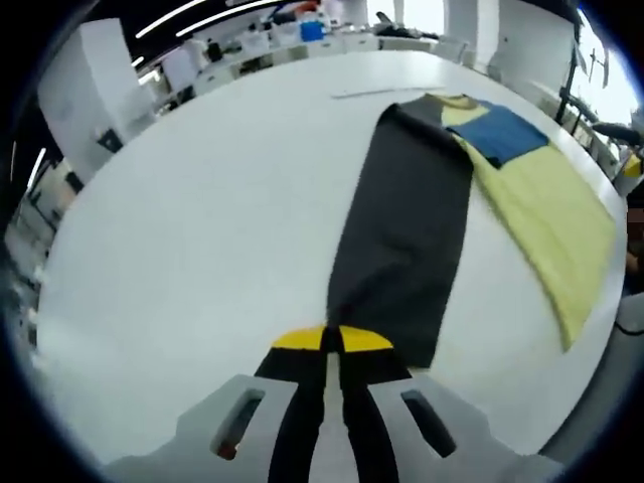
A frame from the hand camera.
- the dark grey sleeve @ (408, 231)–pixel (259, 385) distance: 14.9 centimetres
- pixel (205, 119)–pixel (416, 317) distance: 56.8 centimetres
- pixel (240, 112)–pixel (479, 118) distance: 46.1 centimetres
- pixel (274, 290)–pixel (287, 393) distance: 10.0 centimetres
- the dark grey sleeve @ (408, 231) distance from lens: 16.7 centimetres
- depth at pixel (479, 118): 26.4 centimetres
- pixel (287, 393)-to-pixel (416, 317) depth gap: 7.3 centimetres
